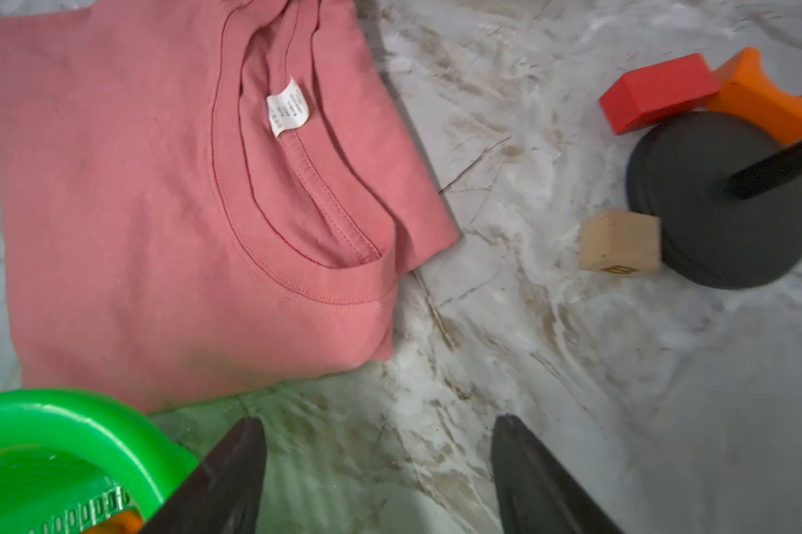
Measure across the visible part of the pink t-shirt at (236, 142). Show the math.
True span ≈ 25.8 cm
Opposite edges: (0, 193), (394, 108)
Apparent span = √((394 - 0)² + (193 - 108)²) = 403 px
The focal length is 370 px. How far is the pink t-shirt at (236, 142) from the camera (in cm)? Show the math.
Distance = focal length × true span / apparent span = 370 × 25.8 / 403 = 23.7 cm
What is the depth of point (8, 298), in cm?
22.0
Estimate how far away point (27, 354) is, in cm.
21.2
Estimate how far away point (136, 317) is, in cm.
21.7
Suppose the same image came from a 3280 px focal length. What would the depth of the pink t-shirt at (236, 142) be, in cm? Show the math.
Distance = focal length × true span / apparent span = 3280 × 25.8 / 403 = 210.0 cm
